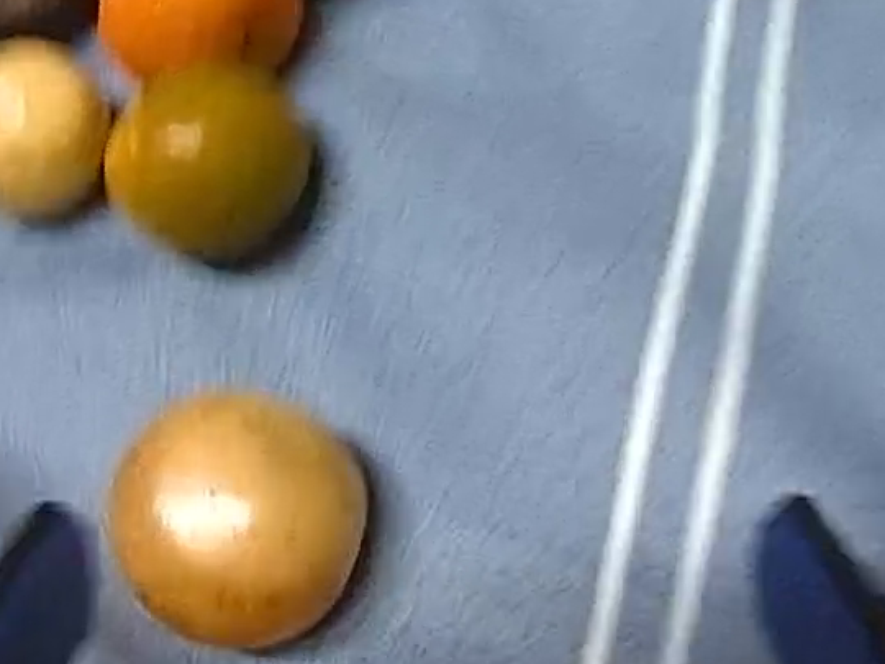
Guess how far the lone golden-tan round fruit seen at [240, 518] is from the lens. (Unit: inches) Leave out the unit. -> 6.3
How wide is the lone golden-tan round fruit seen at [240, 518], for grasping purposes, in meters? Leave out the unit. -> 0.046
